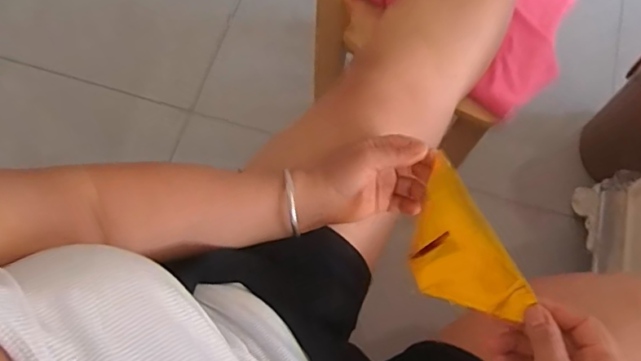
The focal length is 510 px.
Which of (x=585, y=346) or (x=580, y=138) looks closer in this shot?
(x=585, y=346)

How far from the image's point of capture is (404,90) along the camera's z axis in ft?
1.835

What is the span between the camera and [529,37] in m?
0.719

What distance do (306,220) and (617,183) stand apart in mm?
608

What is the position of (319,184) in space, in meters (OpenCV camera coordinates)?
(-0.001, 0.004, 0.474)

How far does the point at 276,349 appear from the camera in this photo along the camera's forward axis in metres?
0.405

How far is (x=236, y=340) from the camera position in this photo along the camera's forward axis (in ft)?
1.289

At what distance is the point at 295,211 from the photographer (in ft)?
1.559

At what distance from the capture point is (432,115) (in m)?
0.572

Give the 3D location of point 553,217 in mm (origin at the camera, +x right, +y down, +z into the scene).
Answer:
(431, 69, 940)

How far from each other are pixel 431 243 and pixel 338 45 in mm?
386

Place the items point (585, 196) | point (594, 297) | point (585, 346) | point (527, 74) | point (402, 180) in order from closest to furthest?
point (585, 346), point (594, 297), point (402, 180), point (527, 74), point (585, 196)

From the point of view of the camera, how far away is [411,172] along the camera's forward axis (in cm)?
52.0

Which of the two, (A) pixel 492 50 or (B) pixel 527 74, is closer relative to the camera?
(A) pixel 492 50

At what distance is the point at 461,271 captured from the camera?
1.438 feet

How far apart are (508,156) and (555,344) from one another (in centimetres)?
68.2

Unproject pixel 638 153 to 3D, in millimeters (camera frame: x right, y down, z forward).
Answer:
(508, -44, 809)

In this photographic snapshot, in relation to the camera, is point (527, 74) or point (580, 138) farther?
point (580, 138)

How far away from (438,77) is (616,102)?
48.5cm

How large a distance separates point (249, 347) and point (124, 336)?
136mm

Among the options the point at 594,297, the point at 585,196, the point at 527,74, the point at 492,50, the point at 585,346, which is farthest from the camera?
the point at 585,196

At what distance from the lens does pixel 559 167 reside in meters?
0.951

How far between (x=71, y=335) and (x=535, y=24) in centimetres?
69.1
